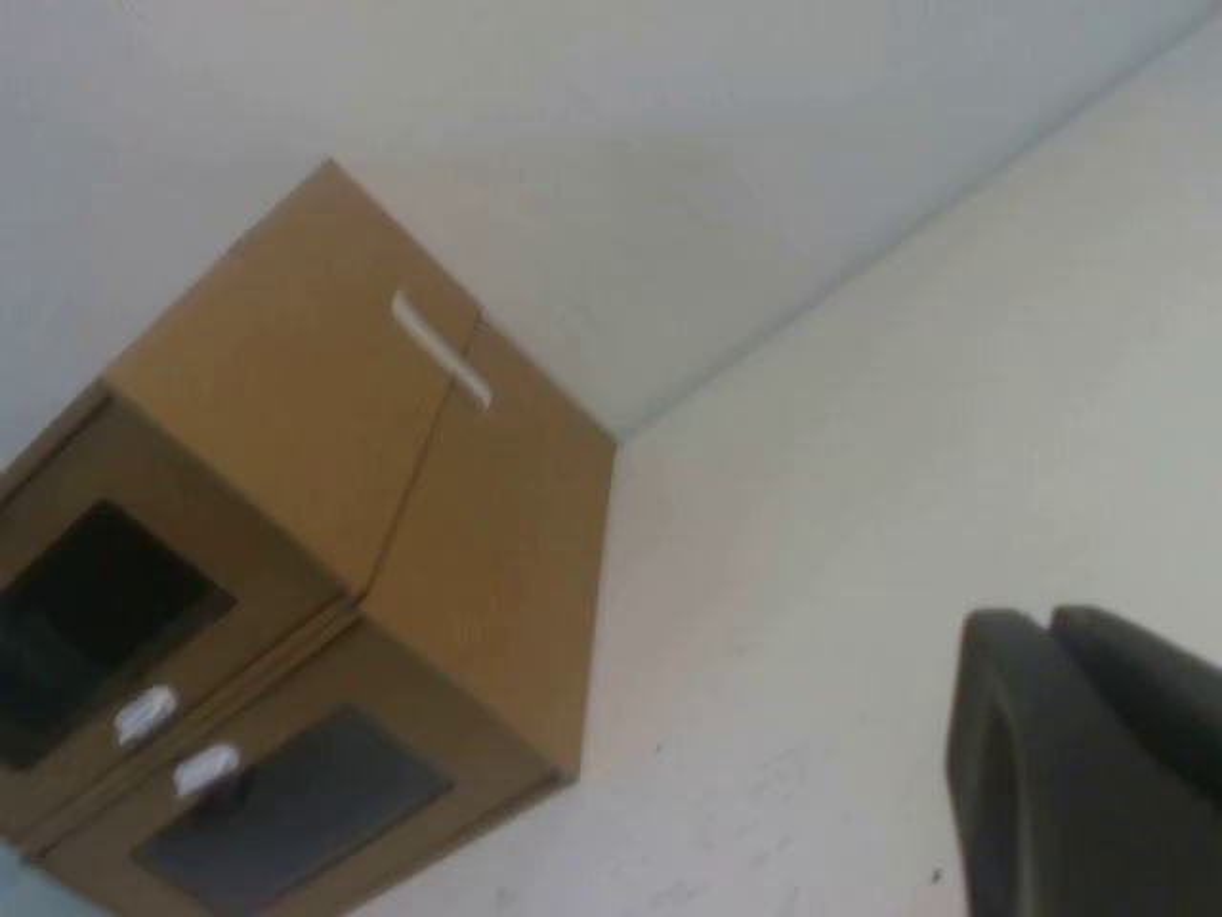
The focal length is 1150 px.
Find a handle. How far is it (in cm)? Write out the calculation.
Location: (430, 342)
Edge pixels: (393, 300), (490, 403)
Size in pixels = sqrt((490 - 393)^2 + (403 - 300)^2) = 141 px
Real size: about 8.6 cm
Depth = focal length * real size / size in pixels = 1150 * 8.6 / 141 = 70.1 cm
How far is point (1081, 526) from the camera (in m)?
0.440
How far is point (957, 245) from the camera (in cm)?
69.4
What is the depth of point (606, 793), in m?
0.545
